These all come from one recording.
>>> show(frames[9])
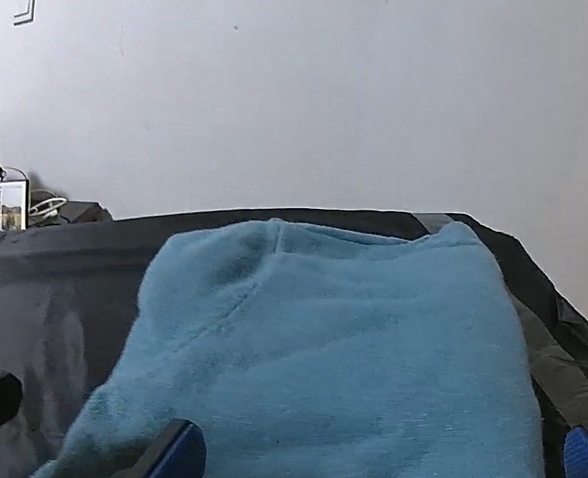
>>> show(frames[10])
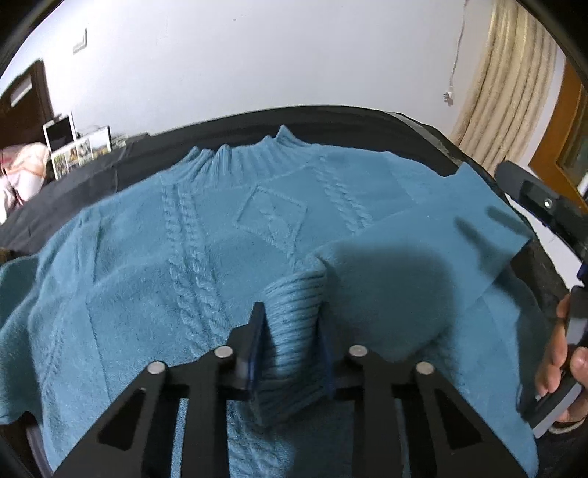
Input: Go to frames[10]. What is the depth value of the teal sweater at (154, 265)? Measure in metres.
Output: 0.136 meters.
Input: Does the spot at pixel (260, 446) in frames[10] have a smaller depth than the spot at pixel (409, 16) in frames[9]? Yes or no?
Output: Yes.
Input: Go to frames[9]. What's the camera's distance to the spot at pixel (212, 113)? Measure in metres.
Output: 0.935 meters.
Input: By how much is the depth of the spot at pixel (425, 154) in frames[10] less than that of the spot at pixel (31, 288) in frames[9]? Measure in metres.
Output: 0.093 meters.
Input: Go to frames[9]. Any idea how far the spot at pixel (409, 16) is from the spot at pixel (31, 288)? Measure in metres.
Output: 0.770 meters.
